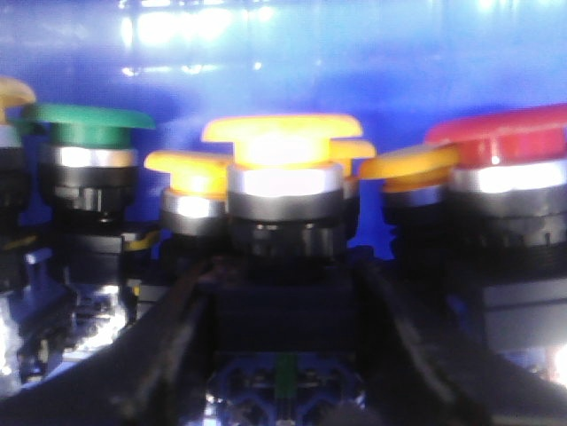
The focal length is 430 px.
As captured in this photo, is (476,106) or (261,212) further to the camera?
(476,106)

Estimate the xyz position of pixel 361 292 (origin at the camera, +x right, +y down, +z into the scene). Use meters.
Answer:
(0.020, 0.025, 0.111)

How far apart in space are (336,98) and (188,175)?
6.2cm

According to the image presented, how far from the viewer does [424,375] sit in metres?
0.074

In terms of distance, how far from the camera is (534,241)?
0.099 metres

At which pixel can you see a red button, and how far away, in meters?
(505, 141), 0.098 meters

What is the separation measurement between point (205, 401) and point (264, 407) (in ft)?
0.049

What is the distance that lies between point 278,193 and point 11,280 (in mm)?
68

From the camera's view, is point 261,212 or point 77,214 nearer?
point 261,212

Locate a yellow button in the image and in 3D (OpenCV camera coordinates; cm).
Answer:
(281, 141), at (-0.1, -1.2, 10.2)

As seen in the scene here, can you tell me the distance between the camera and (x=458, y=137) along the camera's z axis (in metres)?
0.101

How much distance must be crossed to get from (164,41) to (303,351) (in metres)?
0.117

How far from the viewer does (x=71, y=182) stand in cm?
12.7

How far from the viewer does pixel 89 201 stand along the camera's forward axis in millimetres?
129

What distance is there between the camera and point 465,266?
0.108 meters

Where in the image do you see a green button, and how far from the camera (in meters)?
(88,124), 0.127 meters

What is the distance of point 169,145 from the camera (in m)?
0.161

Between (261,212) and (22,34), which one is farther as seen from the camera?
(22,34)

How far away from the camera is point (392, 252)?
0.501 feet

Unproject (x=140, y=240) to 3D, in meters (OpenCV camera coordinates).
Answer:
(-0.045, 0.015, 0.135)
